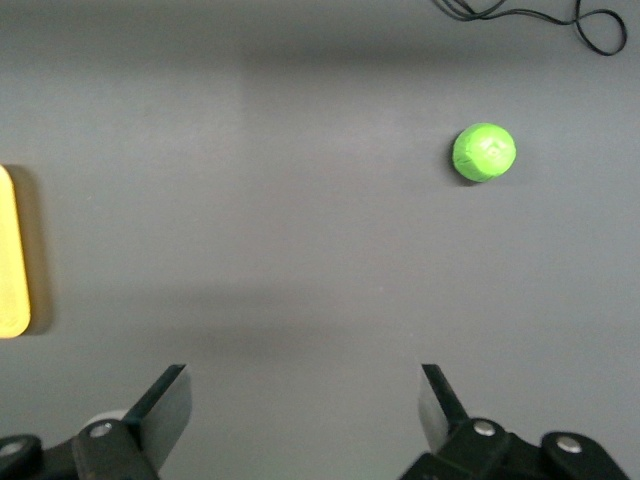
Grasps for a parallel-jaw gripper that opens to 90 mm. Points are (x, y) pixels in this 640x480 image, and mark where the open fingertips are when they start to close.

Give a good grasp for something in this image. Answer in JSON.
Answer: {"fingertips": [[476, 117], [486, 186]]}

